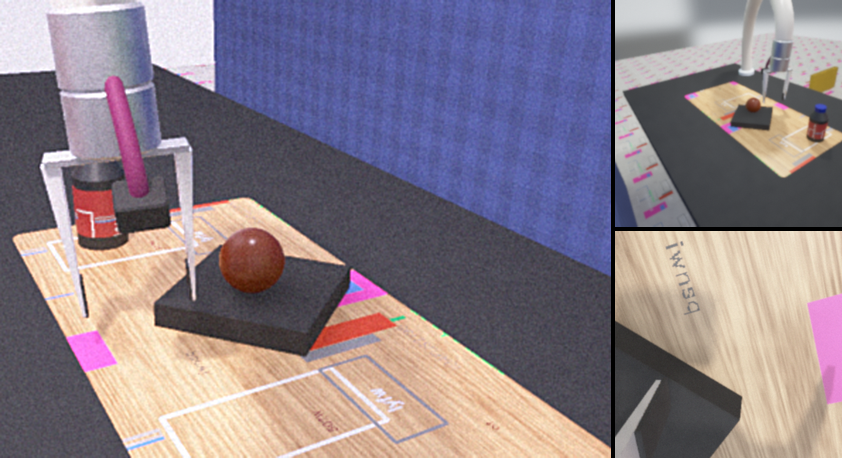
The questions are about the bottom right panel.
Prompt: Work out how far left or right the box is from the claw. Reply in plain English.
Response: I'd say 6.9 cm to the left.

